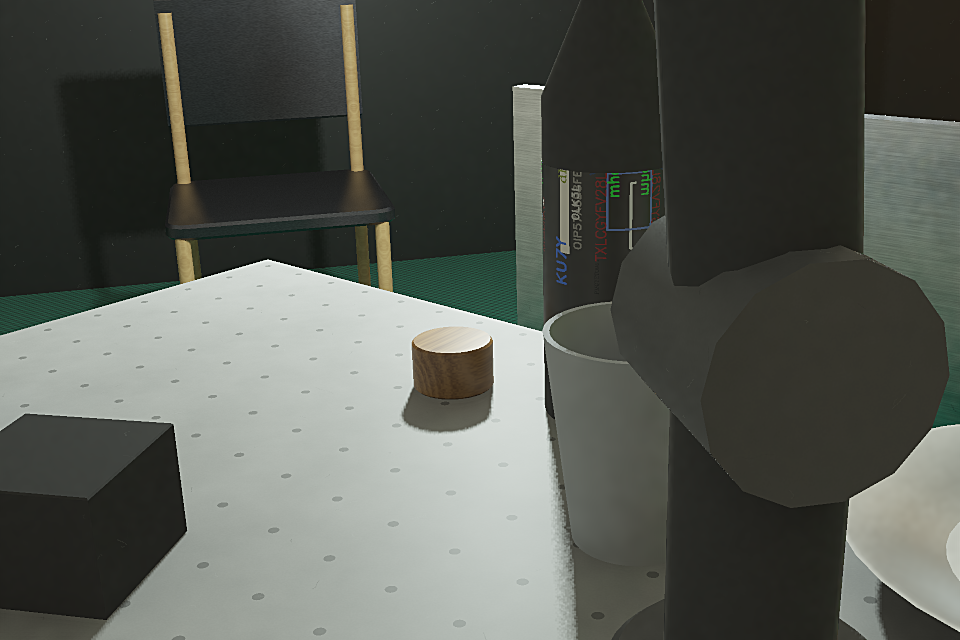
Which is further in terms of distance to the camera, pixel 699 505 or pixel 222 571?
pixel 222 571

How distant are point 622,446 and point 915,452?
0.178 meters

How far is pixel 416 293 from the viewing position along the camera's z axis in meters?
3.211

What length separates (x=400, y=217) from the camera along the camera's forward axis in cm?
348.4

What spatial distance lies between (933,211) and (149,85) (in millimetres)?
2655

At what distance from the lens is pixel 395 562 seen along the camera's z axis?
527 millimetres

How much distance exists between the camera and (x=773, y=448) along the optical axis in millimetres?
320

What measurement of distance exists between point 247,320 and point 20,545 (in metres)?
0.387

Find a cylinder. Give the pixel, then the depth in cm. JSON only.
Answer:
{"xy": [452, 362], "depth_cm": 69.5}

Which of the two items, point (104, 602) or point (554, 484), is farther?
point (554, 484)

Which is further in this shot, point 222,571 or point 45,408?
point 45,408

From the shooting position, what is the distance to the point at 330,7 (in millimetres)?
2453

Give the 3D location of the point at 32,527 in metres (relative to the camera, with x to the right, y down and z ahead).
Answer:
(-0.188, 0.087, 0.480)

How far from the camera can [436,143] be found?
11.275 feet

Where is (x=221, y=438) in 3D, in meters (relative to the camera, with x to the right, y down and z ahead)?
(-0.149, 0.069, 0.661)

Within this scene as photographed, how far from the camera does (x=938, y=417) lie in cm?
100.9

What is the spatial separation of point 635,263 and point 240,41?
2213 mm

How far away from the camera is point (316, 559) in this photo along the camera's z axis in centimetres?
53.1
